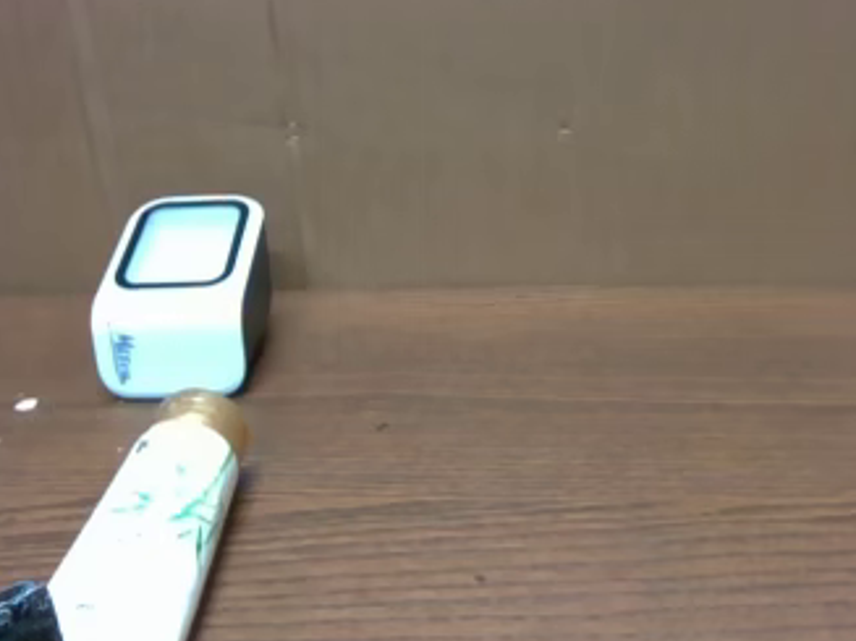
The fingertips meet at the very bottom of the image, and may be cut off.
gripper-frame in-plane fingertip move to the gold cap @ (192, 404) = left by 5.5 inches, down by 5.7 inches
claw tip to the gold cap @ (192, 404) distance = 14.1 inches
